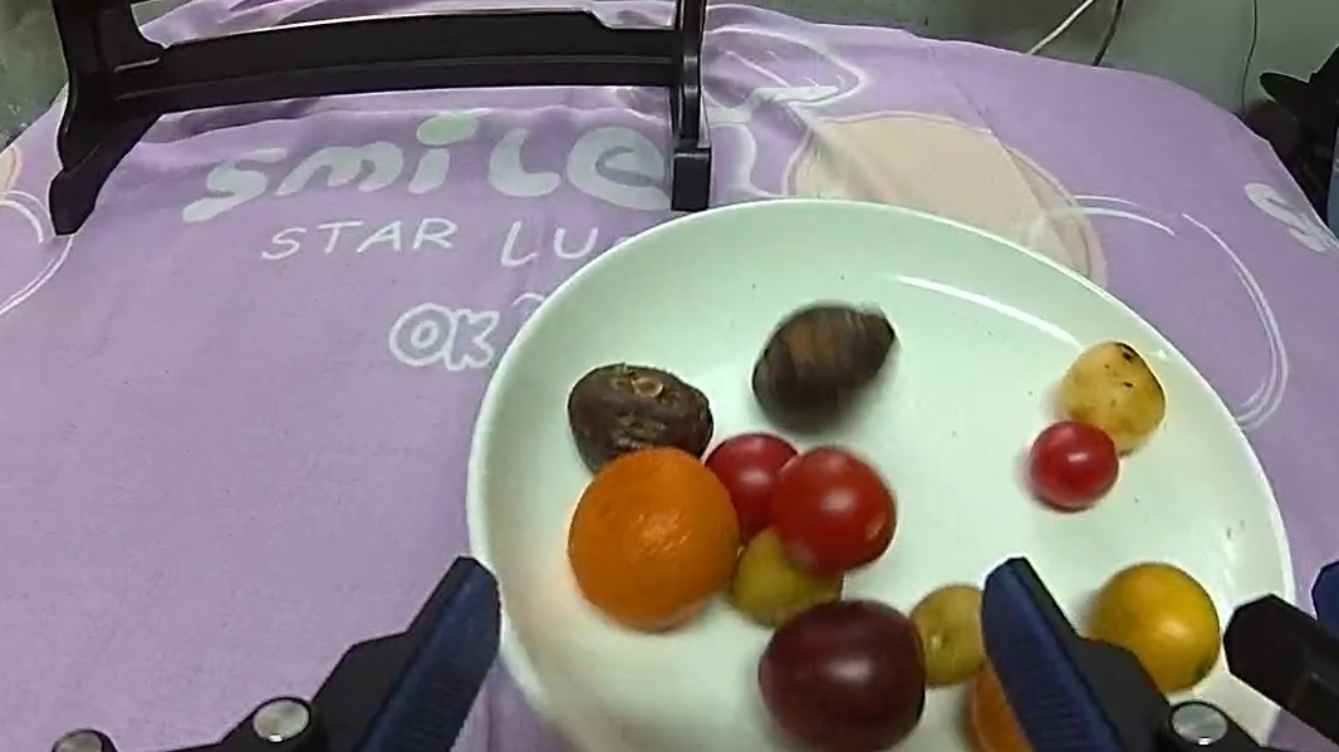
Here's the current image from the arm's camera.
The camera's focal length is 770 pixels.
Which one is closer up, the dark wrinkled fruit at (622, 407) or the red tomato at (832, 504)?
The red tomato

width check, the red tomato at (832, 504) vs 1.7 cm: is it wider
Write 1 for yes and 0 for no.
1

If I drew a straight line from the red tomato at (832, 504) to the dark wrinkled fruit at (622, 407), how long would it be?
6.9 cm

